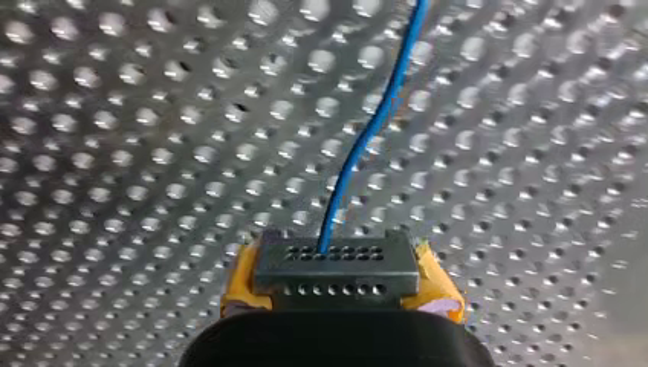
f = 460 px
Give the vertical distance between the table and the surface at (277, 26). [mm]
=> 0 mm.
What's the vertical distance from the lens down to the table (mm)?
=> 183 mm.
